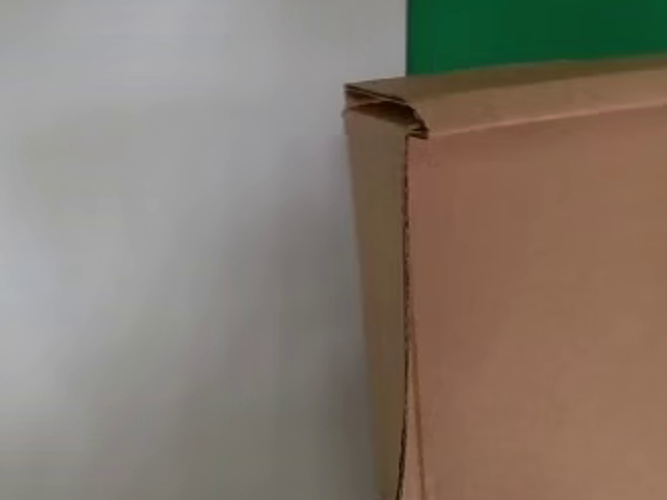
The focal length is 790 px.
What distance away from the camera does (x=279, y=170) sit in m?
0.275

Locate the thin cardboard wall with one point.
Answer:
(404, 353)

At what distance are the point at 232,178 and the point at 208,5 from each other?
0.064 metres

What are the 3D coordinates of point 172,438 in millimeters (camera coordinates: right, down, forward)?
(-52, 61, 258)

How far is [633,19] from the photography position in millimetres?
303

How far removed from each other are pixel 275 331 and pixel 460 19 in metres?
0.135

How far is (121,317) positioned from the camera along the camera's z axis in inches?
10.29

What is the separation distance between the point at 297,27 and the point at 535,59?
9.0 centimetres

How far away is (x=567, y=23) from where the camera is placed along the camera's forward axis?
0.981 ft

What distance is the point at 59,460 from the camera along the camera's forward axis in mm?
253

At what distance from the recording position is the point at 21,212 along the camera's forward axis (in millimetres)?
262

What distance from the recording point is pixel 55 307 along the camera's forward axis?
259 millimetres

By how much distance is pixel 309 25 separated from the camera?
0.284 meters

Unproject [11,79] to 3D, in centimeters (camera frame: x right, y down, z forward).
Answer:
(-10.9, -5.8, 26.7)

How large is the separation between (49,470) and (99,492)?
17 millimetres
